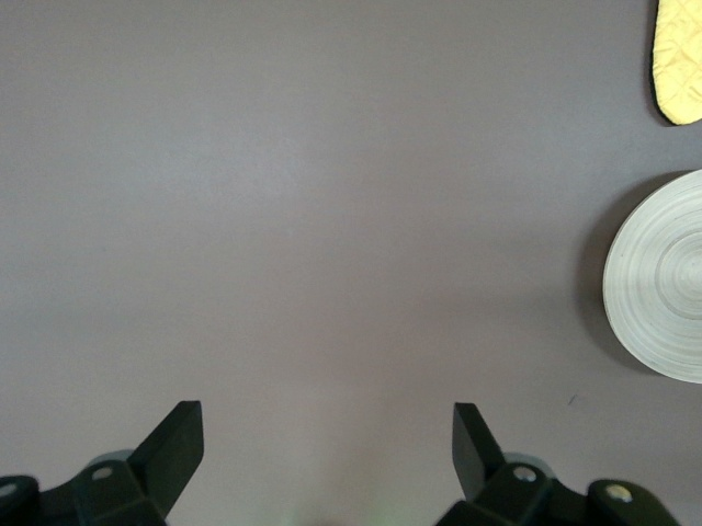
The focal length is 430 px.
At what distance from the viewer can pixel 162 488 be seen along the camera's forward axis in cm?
12.2

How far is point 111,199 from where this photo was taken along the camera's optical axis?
0.629 metres

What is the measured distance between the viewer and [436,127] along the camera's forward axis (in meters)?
0.589

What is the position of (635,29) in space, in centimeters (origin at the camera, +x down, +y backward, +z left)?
(-31.5, -55.7, -37.1)

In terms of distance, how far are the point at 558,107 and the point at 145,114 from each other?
1.905 ft

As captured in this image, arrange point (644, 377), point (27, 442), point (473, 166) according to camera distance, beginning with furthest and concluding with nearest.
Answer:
point (27, 442) → point (644, 377) → point (473, 166)

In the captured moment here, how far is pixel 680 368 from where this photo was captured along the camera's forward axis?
0.593m

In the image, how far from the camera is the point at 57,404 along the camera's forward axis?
0.690 meters

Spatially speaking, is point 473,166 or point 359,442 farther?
point 359,442

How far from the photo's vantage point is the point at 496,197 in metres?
0.602

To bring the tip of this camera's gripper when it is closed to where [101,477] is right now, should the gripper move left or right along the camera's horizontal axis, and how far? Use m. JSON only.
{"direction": "left", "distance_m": 0.051}

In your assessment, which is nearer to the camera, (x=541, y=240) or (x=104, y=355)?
(x=541, y=240)

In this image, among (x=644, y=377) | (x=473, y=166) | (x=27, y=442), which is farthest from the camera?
(x=27, y=442)

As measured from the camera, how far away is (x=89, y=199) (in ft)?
2.068

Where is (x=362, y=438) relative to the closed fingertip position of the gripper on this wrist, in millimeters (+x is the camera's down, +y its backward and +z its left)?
(209, -508, -23)

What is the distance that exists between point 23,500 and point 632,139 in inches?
27.77

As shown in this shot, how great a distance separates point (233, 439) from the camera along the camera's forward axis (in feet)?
2.244

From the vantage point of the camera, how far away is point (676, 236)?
0.584 meters

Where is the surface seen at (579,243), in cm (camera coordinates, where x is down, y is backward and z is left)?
(-3.4, -60.8, -32.4)

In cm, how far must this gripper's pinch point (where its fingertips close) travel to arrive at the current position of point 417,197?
48.1

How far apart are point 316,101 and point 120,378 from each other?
1.734ft

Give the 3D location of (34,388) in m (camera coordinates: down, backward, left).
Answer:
(0.197, -0.687, 0.521)

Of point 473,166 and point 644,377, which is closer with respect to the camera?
point 473,166

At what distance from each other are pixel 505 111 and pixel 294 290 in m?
0.392

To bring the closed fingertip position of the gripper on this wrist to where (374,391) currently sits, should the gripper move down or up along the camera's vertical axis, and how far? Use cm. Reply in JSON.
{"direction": "down", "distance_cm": 13.0}

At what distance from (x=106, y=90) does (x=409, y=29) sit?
43.5cm

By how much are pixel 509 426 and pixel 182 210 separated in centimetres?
59.7
